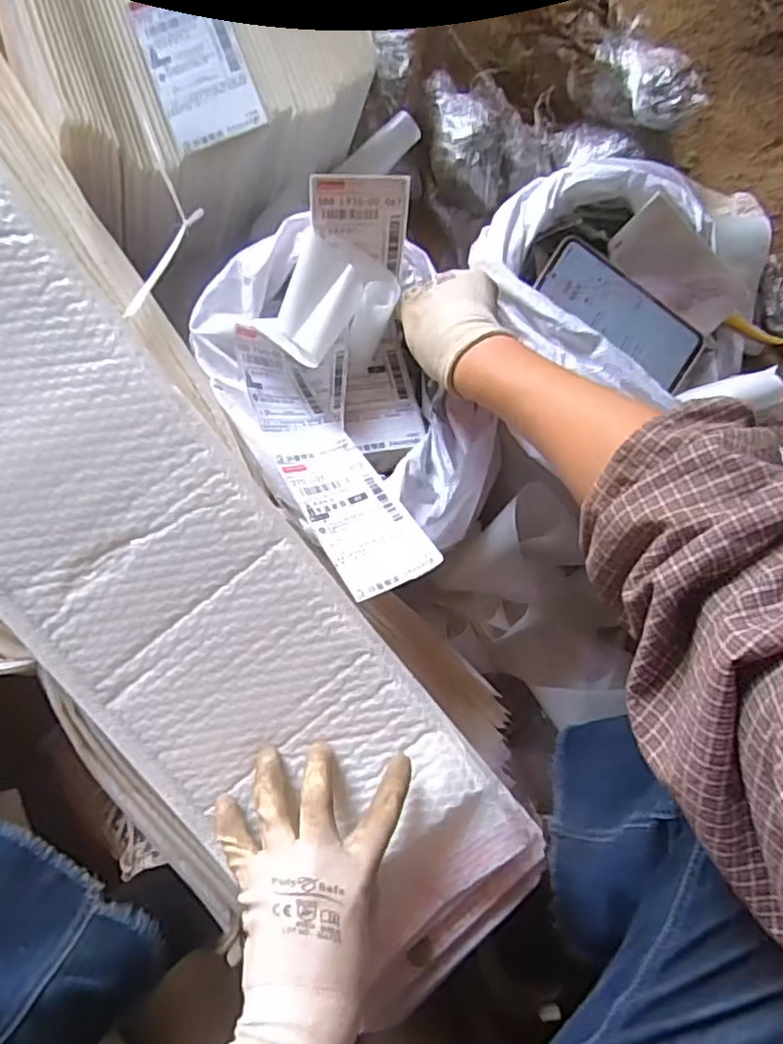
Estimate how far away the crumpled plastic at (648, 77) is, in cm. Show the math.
Opposite edges: (590, 95), (707, 95)
Physical size ≈ 11.5 cm
Apparent size = 707 - 590 = 117 px
Focal length ≈ 650 px
Distance = focal length × physical size / apparent size = 650 × 11.5 / 117 = 63.9 cm
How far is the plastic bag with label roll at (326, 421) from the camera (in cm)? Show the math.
Opposite edges: (280, 227), (435, 568)
Physical size ≈ 30.2 cm
Apparent size = √((435 - 280)² + (568 - 227)²) = 375 px
Distance = focal length × physical size / apparent size = 650 × 30.2 / 375 = 52.3 cm
